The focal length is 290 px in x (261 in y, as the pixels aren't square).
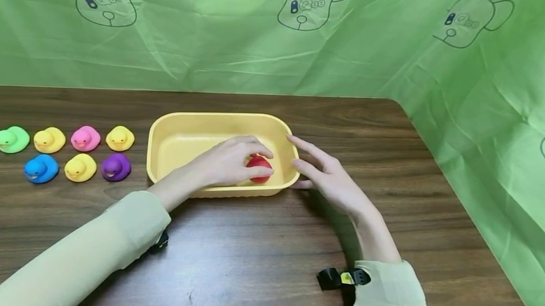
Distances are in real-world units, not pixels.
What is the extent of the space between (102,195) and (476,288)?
60.1 centimetres

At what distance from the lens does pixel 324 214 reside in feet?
1.74

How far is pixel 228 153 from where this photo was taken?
0.43 meters

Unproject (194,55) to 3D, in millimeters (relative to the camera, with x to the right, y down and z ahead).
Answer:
(-138, -195, 503)

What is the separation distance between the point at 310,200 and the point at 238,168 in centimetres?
16.6

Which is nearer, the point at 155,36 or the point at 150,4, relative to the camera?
the point at 150,4

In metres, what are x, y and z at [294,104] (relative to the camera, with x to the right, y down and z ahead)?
(0.049, -0.124, 0.676)

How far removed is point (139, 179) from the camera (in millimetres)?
477

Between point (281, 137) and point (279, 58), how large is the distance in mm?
170

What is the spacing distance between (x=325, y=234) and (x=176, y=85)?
0.41m

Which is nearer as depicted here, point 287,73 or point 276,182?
point 276,182

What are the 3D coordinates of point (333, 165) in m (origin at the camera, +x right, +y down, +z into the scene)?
(0.091, 0.020, 0.473)

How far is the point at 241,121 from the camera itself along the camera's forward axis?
549 millimetres

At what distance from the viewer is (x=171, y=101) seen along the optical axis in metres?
0.59

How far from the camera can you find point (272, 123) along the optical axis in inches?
21.51

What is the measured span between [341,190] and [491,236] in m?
0.32

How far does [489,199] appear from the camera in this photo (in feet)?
1.89

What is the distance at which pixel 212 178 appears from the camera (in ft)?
1.33

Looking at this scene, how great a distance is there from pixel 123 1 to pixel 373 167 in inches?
21.15

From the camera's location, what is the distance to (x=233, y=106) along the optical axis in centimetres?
61.7
